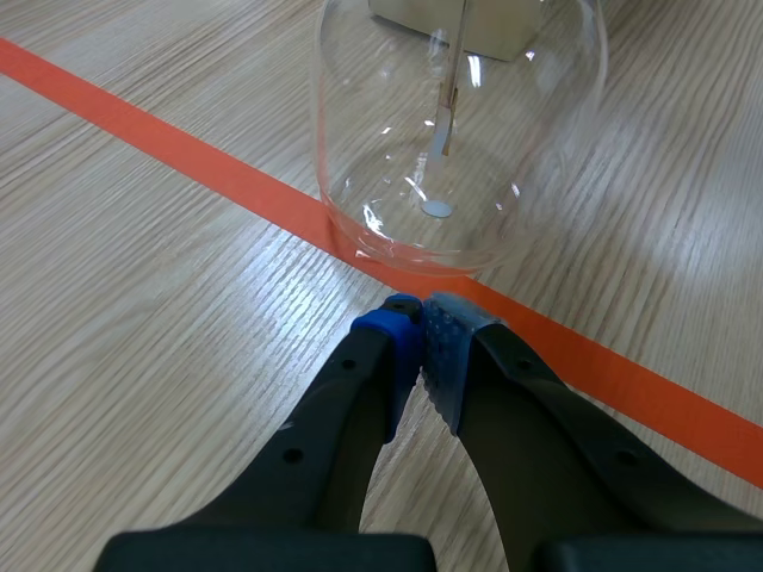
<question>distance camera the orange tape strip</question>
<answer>149 millimetres</answer>
